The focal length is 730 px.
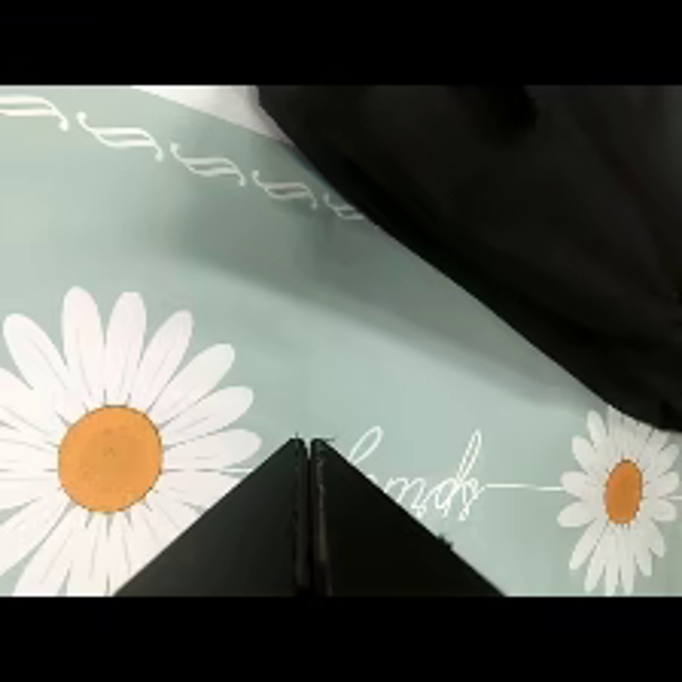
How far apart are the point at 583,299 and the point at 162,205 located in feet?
0.76

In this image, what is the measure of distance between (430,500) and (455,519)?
1.9cm

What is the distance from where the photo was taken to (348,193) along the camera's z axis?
0.32m

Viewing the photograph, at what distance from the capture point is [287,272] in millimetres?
299

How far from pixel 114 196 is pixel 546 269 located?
0.728ft

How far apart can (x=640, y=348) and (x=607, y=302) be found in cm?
4.7

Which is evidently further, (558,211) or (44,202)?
(558,211)

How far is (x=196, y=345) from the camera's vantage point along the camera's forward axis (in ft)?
0.90

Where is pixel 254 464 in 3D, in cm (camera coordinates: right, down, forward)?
(-2.5, 4.4, 29.0)

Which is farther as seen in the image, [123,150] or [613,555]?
[613,555]

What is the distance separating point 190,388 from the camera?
0.899 ft

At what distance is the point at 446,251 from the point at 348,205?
0.06 meters

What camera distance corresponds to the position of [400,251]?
0.33m

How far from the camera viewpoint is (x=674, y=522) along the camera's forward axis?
463mm

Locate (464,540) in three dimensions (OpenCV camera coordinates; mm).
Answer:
(72, 92, 358)

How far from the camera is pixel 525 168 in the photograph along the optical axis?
1.192 ft

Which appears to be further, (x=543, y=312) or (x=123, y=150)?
(x=543, y=312)

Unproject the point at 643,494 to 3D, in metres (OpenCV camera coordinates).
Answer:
(0.198, 0.086, 0.443)

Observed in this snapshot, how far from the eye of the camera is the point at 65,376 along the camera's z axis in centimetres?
24.8

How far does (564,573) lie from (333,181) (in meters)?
0.25

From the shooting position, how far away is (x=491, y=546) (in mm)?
369
